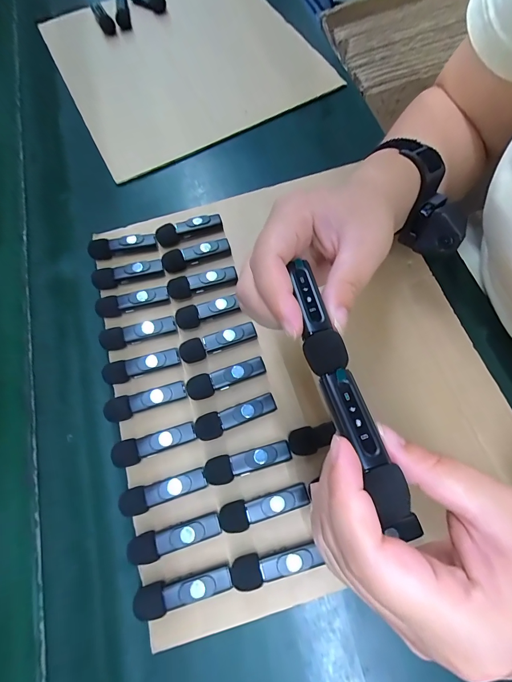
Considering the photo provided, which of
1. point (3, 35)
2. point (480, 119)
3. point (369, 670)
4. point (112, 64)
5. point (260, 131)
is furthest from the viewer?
point (3, 35)

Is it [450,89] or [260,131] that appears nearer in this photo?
[450,89]

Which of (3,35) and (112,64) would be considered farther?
(3,35)

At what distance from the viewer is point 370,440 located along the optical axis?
5.75 inches

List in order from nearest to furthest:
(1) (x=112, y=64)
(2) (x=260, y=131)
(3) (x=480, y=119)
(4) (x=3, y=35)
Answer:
(3) (x=480, y=119), (2) (x=260, y=131), (1) (x=112, y=64), (4) (x=3, y=35)

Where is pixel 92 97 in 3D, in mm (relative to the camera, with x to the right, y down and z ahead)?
(-283, -421, 585)

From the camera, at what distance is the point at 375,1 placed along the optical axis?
579 millimetres

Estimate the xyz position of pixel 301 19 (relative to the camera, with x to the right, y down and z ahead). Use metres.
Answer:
(0.093, -0.661, 0.694)

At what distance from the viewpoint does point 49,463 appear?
0.277 metres

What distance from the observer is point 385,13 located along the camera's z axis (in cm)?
58.0

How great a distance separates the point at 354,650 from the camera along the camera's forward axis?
0.220 m

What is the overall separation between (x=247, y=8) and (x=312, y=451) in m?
0.765

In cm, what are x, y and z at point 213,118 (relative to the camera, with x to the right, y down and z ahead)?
(-9.7, -51.0, 77.3)

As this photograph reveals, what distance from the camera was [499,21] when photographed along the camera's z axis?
0.219 m

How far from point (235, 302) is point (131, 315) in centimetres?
9.8

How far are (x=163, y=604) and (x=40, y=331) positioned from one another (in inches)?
10.16

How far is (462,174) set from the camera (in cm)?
31.0

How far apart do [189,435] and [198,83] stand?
2.288ft

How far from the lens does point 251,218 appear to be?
36.8 centimetres

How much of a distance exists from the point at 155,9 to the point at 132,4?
30mm

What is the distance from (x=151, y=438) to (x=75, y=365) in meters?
0.107

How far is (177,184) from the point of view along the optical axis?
37.3 cm

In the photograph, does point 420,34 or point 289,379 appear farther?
point 420,34
